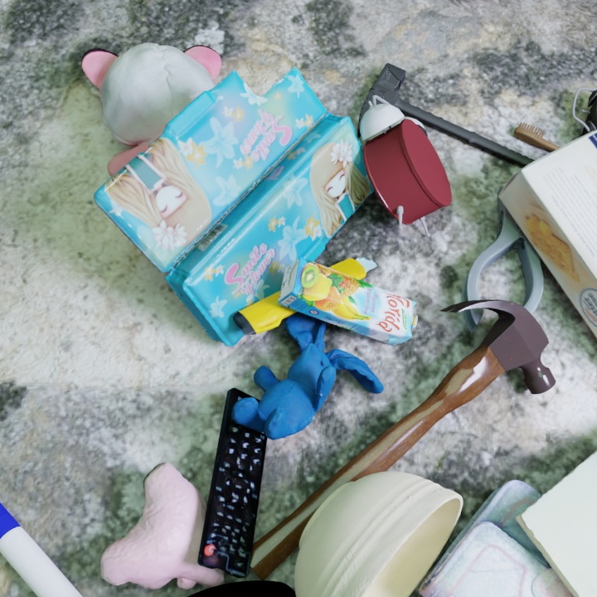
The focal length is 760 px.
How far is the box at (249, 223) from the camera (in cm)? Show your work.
Edge pixels: (170, 285), (348, 117)
True size across the line of sight ≈ 21.8 cm
Size in the image = sqrt((348 - 170)^2 + (285 - 117)^2) = 245 px
Distance from the camera = focal length * true size / size in the image = 760 * 21.8 / 245 = 67.6 cm
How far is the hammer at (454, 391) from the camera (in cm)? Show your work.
Edge pixels: (251, 568), (549, 370)
True size across the line of sight ≈ 30.6 cm
Size in the image = sqrt((549 - 251)^2 + (568 - 370)^2) = 358 px
Distance from the camera = focal length * true size / size in the image = 760 * 30.6 / 358 = 65.0 cm
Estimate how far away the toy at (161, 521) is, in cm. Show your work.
Edge pixels: (162, 463), (162, 587)
True size across the line of sight ≈ 9.9 cm
Size in the image = 587 - 463 = 124 px
Distance from the camera = focal length * true size / size in the image = 760 * 9.9 / 124 = 60.7 cm
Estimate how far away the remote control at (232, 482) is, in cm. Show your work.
Edge pixels: (250, 396), (221, 570)
True size across the line of sight ≈ 14.5 cm
Size in the image = sqrt((250 - 221)^2 + (570 - 396)^2) = 176 px
Distance from the camera = focal length * true size / size in the image = 760 * 14.5 / 176 = 62.6 cm
